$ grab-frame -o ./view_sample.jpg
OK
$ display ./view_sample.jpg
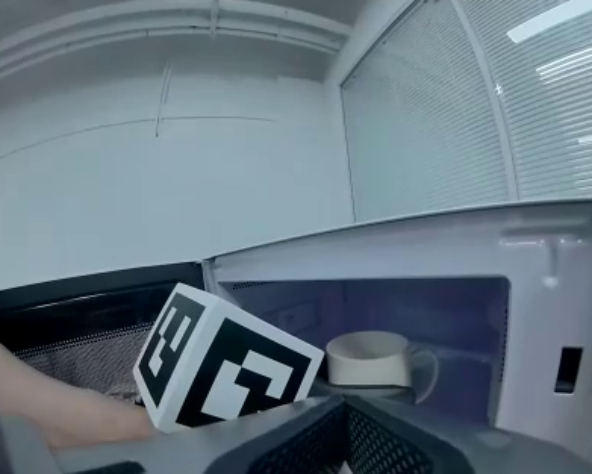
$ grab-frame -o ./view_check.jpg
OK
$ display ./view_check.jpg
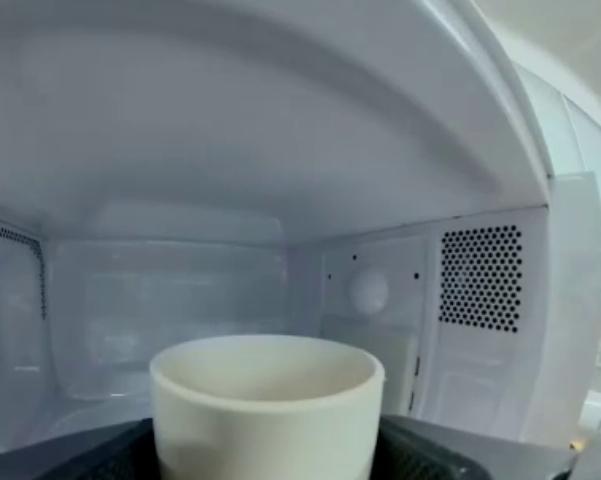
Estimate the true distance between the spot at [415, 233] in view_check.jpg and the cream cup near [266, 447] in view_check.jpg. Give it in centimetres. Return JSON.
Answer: {"estimate_cm": 16.4}
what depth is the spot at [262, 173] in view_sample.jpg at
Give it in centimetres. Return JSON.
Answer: {"estimate_cm": 185.9}
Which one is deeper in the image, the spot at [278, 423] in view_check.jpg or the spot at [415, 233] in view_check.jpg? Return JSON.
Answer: {"estimate": "spot at [415, 233] in view_check.jpg"}
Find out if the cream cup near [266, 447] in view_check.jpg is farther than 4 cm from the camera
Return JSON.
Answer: {"estimate": true}
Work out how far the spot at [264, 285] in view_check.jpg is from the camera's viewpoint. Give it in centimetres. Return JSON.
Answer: {"estimate_cm": 29.4}
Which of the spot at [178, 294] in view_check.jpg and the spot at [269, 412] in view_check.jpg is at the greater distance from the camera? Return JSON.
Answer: {"estimate": "spot at [178, 294] in view_check.jpg"}
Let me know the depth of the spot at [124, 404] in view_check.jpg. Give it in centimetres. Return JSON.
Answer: {"estimate_cm": 17.2}
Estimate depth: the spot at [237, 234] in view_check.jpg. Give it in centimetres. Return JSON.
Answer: {"estimate_cm": 26.1}
